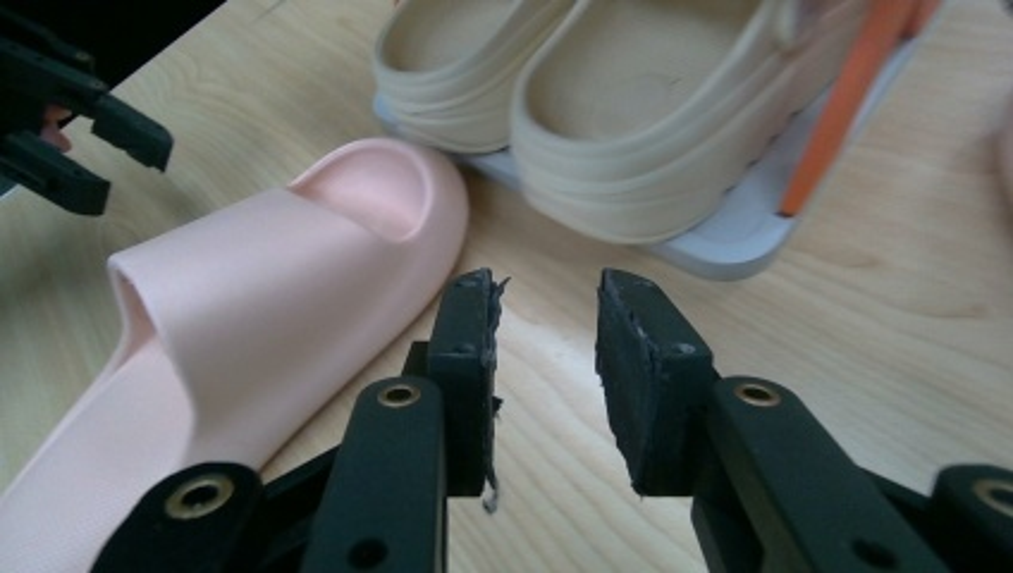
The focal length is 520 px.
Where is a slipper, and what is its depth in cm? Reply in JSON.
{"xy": [268, 294], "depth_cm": 19.4}
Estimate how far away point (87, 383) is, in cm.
28.0
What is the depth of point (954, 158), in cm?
20.1
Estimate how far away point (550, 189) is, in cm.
19.2
